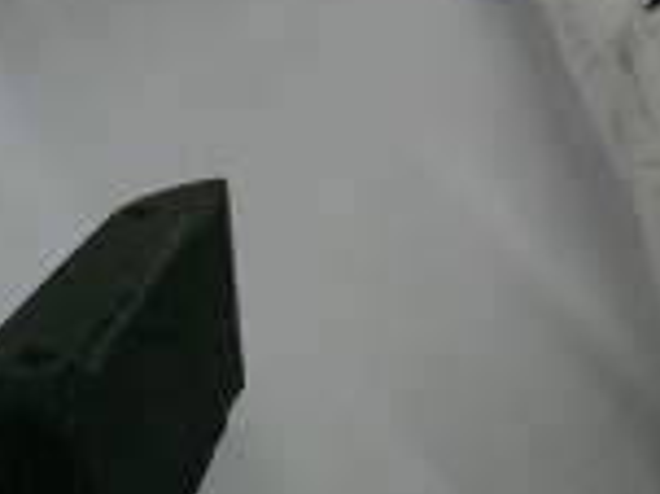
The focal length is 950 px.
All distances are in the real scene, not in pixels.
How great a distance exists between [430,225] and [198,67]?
0.177 feet

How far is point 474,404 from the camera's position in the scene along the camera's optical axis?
0.130m

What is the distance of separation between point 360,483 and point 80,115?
0.083 m

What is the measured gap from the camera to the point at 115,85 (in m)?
0.172

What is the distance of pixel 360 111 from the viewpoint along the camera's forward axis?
0.518ft

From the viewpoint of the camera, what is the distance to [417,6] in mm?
166

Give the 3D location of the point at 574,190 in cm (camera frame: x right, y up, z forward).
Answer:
(3.8, 0.9, 14.2)

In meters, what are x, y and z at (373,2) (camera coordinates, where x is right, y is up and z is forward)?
(0.008, 0.044, 0.169)

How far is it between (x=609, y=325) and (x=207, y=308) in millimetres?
63

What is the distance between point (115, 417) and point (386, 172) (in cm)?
8.4

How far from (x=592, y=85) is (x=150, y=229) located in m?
0.045

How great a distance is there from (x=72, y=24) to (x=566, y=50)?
0.110m

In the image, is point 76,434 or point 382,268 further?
point 382,268

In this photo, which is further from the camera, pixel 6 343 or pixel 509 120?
pixel 509 120

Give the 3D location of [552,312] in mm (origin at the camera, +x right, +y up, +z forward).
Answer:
(32, -9, 133)

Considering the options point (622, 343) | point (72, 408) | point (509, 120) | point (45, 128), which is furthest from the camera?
point (45, 128)

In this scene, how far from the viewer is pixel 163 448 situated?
0.083 m

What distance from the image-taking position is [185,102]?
0.167 metres

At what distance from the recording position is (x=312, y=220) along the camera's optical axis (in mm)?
150

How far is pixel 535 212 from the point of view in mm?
141

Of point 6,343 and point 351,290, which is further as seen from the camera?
point 351,290

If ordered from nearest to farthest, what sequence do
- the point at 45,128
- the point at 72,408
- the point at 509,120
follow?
the point at 72,408, the point at 509,120, the point at 45,128

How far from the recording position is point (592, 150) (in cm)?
14.4
